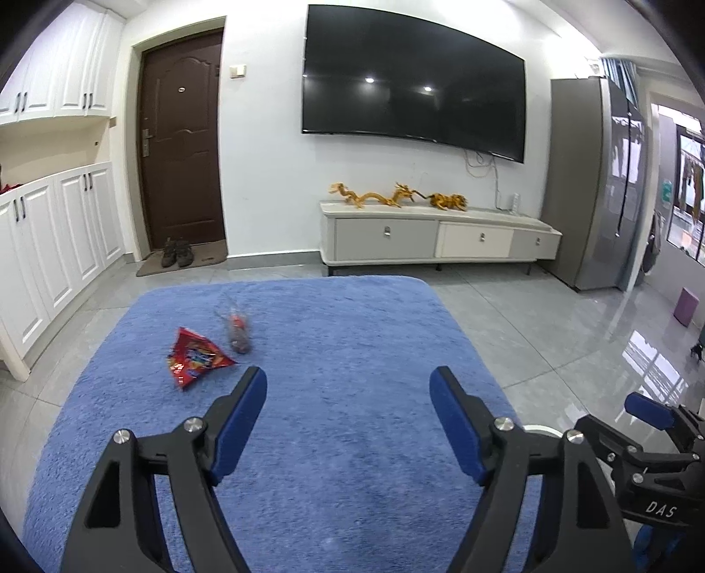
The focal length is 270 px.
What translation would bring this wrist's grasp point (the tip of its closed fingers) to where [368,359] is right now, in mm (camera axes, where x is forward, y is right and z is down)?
(198, 25, 43)

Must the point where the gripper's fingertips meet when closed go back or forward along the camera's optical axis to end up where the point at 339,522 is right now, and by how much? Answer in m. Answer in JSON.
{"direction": "forward", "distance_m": 0.029}

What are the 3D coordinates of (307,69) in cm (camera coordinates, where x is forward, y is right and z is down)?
(106.0, -21.8, -122.3)

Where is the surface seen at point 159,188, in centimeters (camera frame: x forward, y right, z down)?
(178.1, -163.5, -93.9)

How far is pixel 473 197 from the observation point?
1.682m

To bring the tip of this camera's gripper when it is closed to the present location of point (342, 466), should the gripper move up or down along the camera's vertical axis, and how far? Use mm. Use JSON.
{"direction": "down", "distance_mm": 116}

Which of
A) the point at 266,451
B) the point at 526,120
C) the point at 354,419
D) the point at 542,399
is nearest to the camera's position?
the point at 266,451

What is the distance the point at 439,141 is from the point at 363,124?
0.484 m

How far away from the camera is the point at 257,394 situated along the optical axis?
0.329 ft

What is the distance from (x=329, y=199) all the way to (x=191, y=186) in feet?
4.197

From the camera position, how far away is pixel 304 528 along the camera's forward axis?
0.501 ft

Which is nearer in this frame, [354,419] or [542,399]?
[354,419]

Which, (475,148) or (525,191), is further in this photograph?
(525,191)

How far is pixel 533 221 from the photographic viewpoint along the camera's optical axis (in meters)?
1.662

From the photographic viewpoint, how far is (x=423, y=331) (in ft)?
1.245

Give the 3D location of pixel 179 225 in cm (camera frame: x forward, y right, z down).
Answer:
(198.5, -148.8, -62.9)

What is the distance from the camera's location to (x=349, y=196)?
1.492m

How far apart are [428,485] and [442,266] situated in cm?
172.4

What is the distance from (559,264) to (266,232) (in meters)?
2.230

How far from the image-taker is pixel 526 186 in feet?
5.543

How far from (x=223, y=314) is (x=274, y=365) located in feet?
0.506

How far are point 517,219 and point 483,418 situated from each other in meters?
2.033

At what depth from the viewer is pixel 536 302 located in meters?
1.412

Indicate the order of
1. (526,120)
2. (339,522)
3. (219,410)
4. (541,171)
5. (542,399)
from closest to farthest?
(219,410) < (339,522) < (542,399) < (526,120) < (541,171)

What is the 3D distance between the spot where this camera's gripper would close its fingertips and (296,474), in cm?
14.5

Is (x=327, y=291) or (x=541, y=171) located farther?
(x=541, y=171)

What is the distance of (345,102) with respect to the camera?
1.200m
